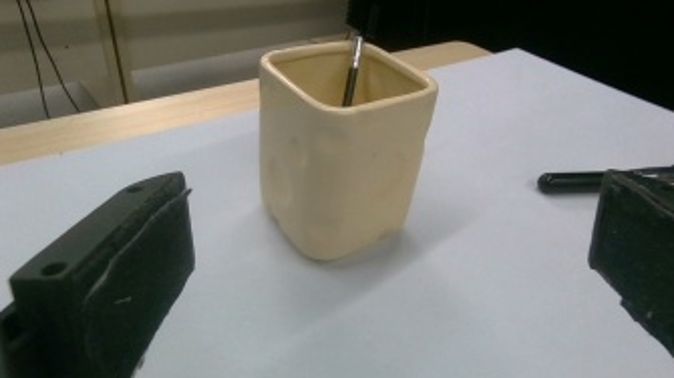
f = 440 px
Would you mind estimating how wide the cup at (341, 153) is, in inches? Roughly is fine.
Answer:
It's about 4 inches across.
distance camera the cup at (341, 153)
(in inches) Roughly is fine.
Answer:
I'd say 9 inches.
